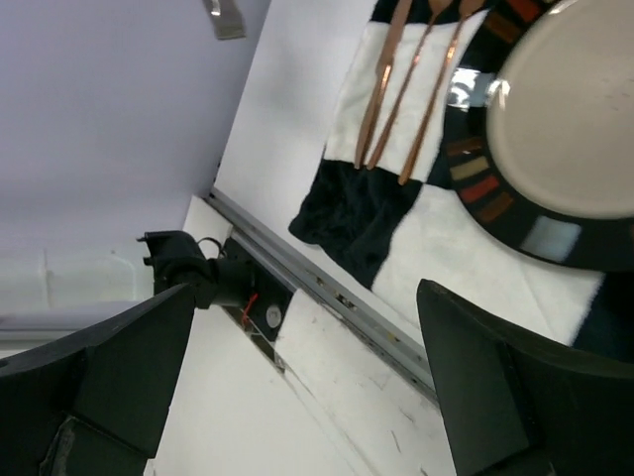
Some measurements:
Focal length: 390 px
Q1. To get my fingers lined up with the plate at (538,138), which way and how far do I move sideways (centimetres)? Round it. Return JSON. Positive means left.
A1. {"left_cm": -16}

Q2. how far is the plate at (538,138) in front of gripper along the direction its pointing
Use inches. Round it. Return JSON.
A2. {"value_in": 6}

